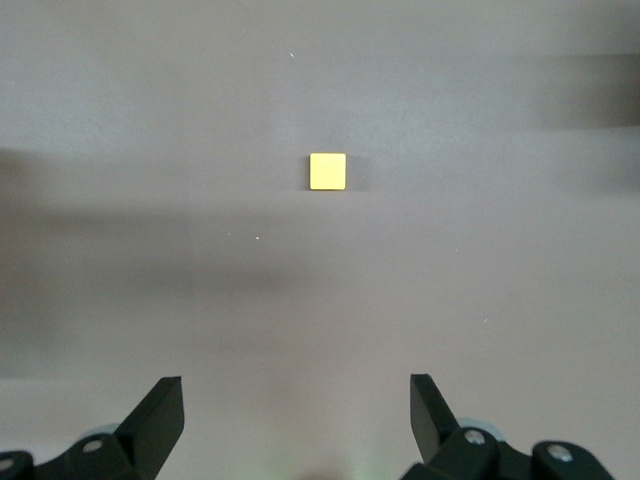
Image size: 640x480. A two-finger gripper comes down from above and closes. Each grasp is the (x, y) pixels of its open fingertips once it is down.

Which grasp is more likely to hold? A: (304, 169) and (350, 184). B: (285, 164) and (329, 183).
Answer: A

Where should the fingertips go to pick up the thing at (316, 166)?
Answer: [[305, 171], [351, 171]]

